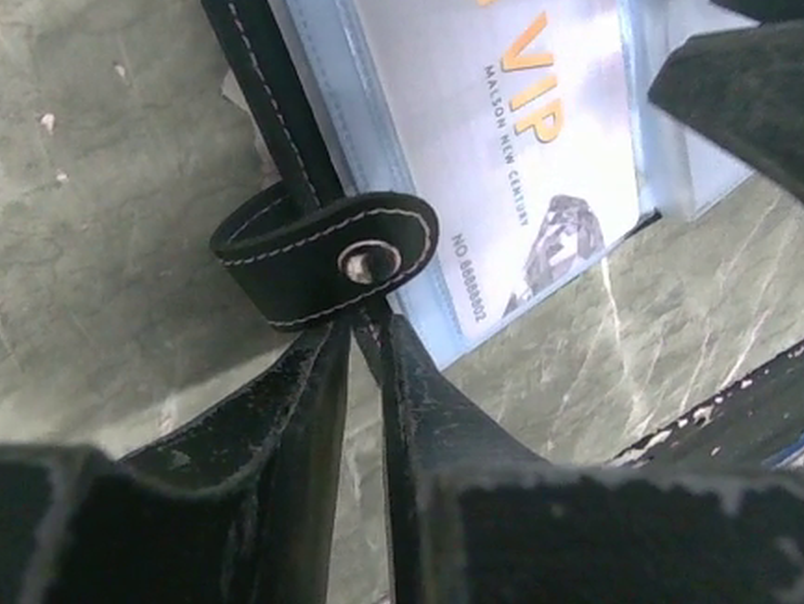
| the pale VIP card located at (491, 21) left/right of gripper | Right |
| approach-axis distance from the jaw tips to the pale VIP card | 3 cm |
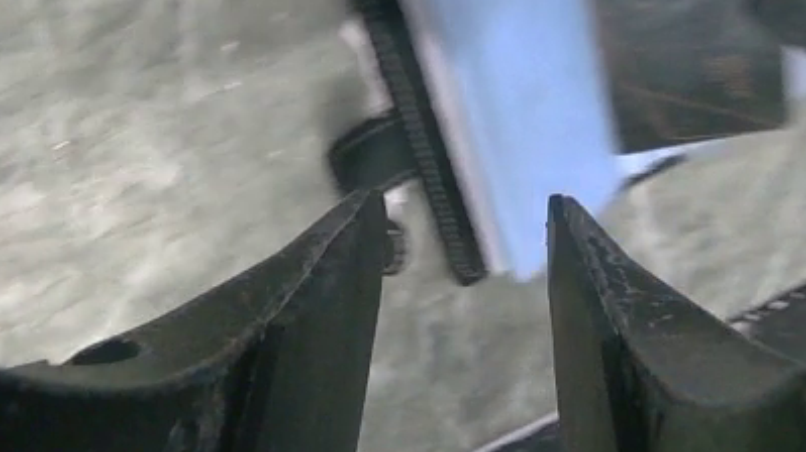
| the black strap located at (370, 158) left/right of gripper | Left |
| approach-axis distance from the jaw tips to the black strap located at (370, 158) | 4 cm |
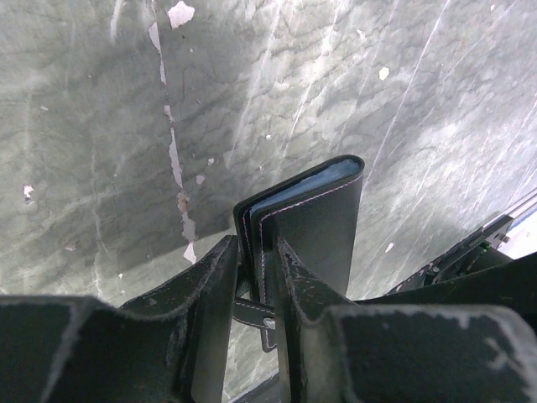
| the card holder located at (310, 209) left/right of gripper | Right |
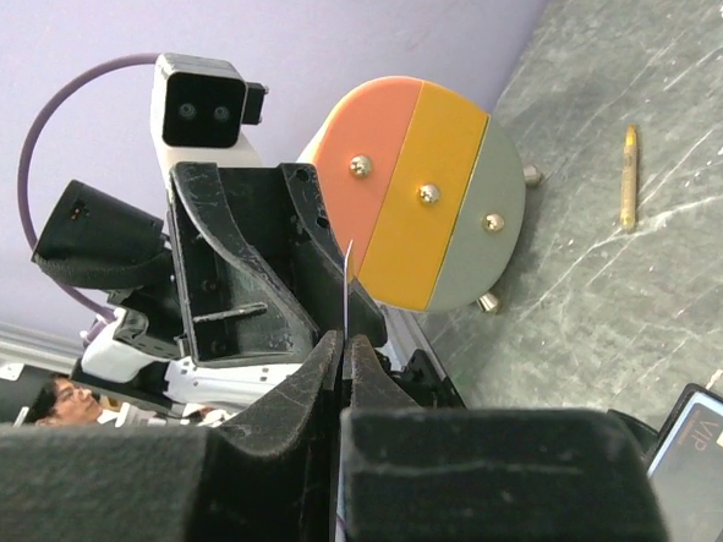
| the black VIP credit card left/right of gripper | Right |
